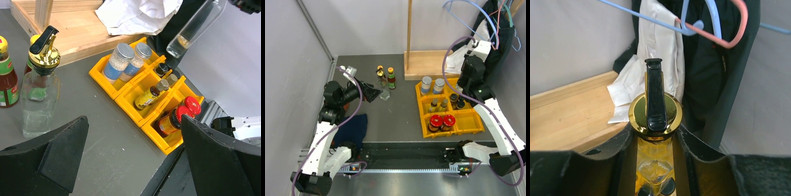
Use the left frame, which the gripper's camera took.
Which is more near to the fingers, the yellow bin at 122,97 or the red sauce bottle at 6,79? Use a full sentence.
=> Of the yellow bin at 122,97 and the red sauce bottle at 6,79, the manipulator's fingertips sit nearer to the red sauce bottle.
